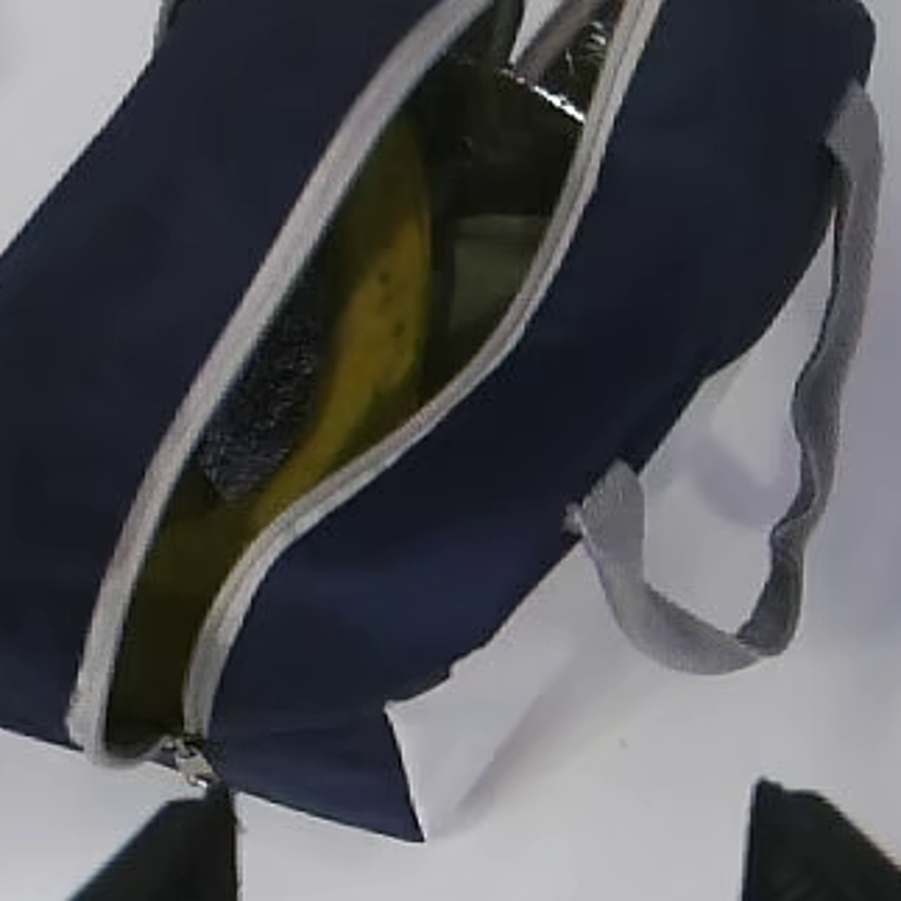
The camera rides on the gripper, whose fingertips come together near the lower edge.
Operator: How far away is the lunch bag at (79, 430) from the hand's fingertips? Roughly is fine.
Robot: Approx. 20 cm
